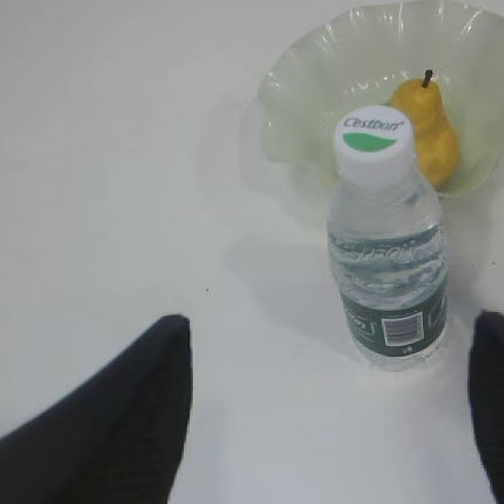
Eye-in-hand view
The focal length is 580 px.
gripper advance to level with the bottle at 386,238: 13 cm
sideways and up-down end effector shift to the white cap: right 2 cm, up 1 cm
lateral correction for the bottle at 386,238: right 3 cm
gripper advance to level with the white cap: 12 cm
